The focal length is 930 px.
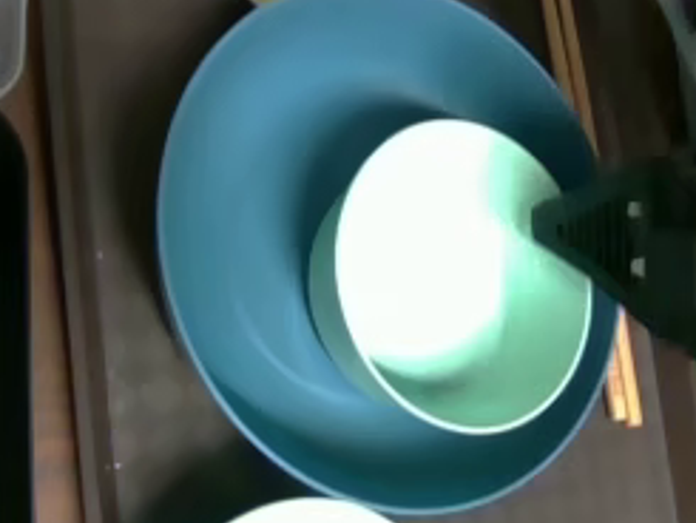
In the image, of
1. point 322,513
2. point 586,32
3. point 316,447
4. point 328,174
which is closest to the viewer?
point 322,513

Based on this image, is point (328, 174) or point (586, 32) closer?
point (328, 174)

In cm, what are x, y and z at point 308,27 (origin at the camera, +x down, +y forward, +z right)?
(-8.8, 35.3, -1.5)

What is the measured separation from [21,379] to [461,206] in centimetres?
19.3

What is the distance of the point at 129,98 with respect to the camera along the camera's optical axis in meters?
0.349

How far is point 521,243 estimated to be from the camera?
15.39 inches

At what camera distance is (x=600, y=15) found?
18.91 inches

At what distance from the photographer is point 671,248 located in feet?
1.014

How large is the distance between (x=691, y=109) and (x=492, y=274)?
16.8cm

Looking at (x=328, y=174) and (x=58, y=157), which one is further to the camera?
(x=328, y=174)

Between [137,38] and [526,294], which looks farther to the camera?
[526,294]

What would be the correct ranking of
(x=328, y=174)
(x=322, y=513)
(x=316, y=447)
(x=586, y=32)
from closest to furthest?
(x=322, y=513) < (x=316, y=447) < (x=328, y=174) < (x=586, y=32)

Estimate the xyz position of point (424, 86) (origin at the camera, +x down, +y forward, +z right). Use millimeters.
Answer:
(-73, 395, 32)

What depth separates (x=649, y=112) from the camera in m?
0.484

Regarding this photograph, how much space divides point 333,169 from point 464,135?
5.4 centimetres

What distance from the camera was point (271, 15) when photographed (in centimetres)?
33.6

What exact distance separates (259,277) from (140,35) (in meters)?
0.104

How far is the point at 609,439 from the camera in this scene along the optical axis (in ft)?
1.419

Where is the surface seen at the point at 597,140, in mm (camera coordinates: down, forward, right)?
(-59, 463, 123)

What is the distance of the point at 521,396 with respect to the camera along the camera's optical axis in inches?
14.25

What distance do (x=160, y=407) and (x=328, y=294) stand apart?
0.074 meters

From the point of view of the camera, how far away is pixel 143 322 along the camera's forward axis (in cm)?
33.4

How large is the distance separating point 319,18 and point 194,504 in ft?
0.616
